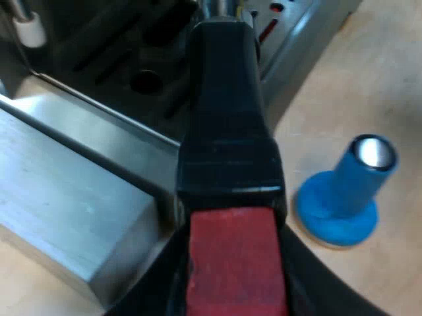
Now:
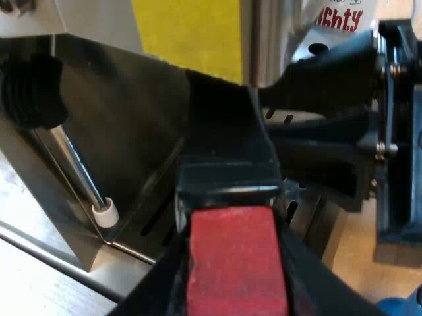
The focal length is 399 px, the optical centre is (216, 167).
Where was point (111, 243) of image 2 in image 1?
[40, 75]
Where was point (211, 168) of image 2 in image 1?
moved
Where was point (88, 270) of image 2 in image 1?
[11, 98]
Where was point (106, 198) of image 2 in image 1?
[32, 12]
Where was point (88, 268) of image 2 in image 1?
[12, 95]
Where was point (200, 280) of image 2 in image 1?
moved
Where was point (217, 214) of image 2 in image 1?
moved
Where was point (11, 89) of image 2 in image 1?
out of view
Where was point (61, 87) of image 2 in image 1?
out of view
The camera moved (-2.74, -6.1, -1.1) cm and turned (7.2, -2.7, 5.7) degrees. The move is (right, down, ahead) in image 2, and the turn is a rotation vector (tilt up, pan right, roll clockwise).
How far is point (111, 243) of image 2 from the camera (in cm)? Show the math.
Match in image 1: (40, 75)
Lens distortion: small
Without the rotation = (40, 75) rotated by (-7.2, 2.7, -5.7) degrees = (59, 144)
Parallax in y = 144 - 243 = -99 px
Pixels from centre = 144 - 167 = -23 px
Depth = (focal length · move down - pixels from centre · move ahead) / parallax = (399 · (-6.1) - (-23) · (-1.1)) / (-99) = (-2433.9 - 25.3) / (-99) = -2459.2 / (-99) = 24.8 cm
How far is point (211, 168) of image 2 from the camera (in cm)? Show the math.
Match in image 1: it moved, so can't triangulate
Depth by eye ≈ 9.2 cm
